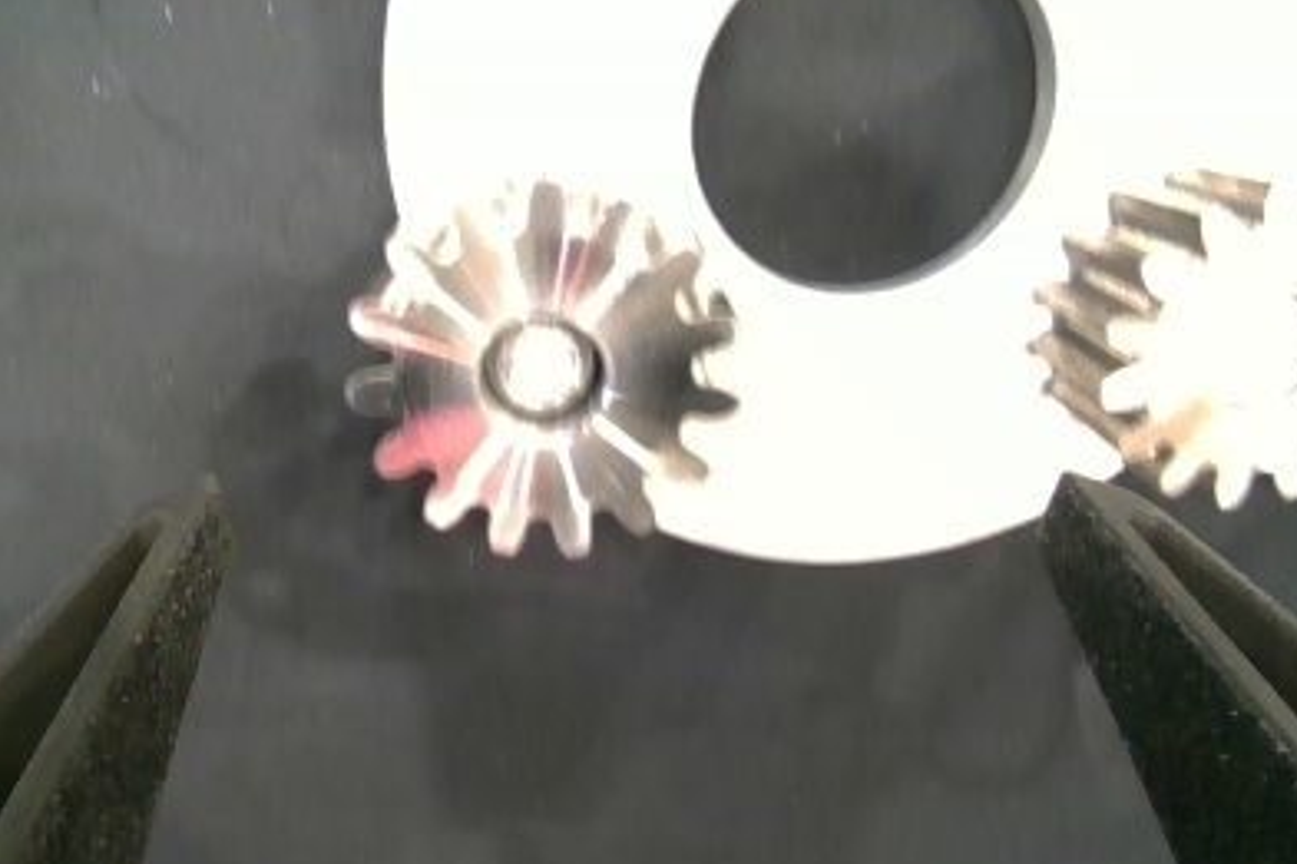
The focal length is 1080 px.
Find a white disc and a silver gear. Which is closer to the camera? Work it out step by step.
White disc: pixel (894, 451), depth ≈ 17.3 cm
Silver gear: pixel (1239, 339), depth ≈ 13.4 cm
Comparison: 13.4 < 17.3
Closer: silver gear
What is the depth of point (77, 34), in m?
0.16
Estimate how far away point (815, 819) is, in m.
0.21
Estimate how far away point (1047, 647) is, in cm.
19.6
